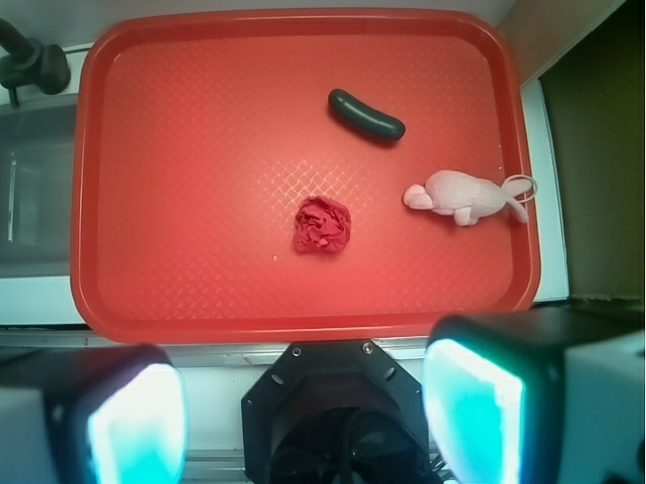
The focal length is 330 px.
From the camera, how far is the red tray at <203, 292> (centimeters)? 29.4 centimeters.
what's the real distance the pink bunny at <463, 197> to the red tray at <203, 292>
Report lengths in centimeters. 23.6 centimeters.
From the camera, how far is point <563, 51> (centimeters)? 24.5 centimeters.
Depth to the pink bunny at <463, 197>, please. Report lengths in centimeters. 27.0 centimeters.
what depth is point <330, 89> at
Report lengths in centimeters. 31.1 centimeters.
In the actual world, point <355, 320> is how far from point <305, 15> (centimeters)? 29.1 centimeters.
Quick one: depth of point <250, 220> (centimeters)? 30.0 centimeters.
